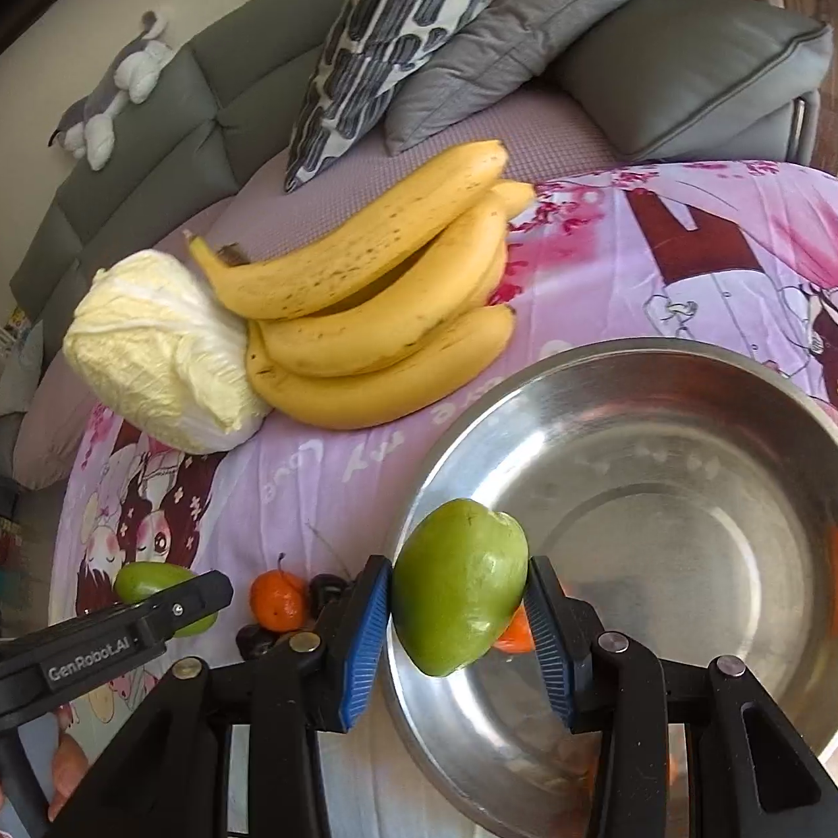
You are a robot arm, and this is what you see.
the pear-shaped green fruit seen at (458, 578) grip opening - 3.6 cm
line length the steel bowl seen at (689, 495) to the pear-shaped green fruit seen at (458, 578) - 12.9 cm
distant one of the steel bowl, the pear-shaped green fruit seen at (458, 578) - the steel bowl
